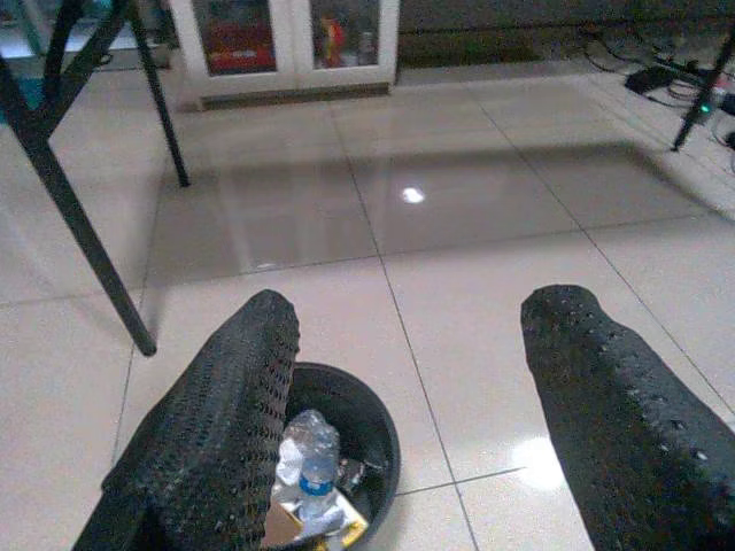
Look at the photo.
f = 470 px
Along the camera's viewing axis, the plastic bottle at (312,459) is 0.662 m out.
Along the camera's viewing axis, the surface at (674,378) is 0.067 m out.
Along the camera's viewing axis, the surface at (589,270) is 1.160 m out.
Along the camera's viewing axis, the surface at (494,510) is 0.765 m out.
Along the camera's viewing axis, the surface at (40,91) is 0.650 m out.
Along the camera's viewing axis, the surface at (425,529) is 0.742 m out.
